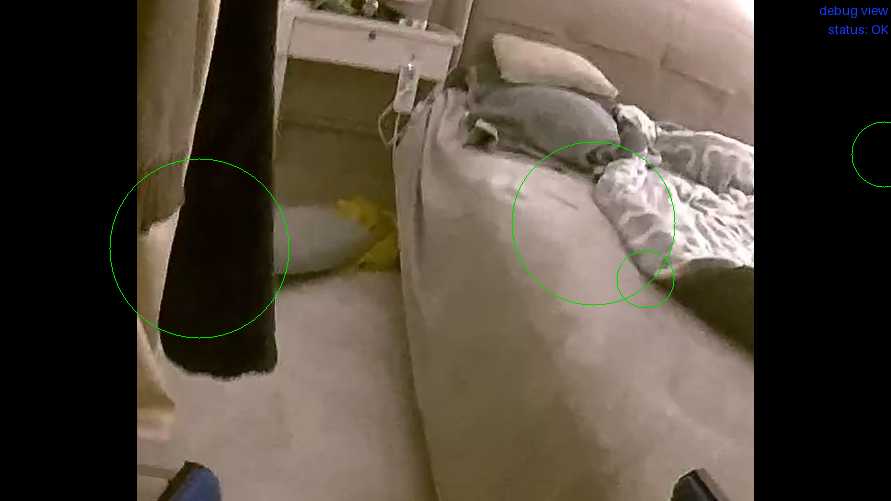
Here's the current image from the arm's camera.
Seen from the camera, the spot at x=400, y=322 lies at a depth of 1.35 m.
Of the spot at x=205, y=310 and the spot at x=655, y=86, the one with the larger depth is the spot at x=655, y=86.
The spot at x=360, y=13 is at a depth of 1.64 m.
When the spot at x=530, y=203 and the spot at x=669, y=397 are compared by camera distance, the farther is the spot at x=530, y=203.
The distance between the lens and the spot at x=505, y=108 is 1.39 m.
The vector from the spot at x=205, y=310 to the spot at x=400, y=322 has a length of 0.79 m.
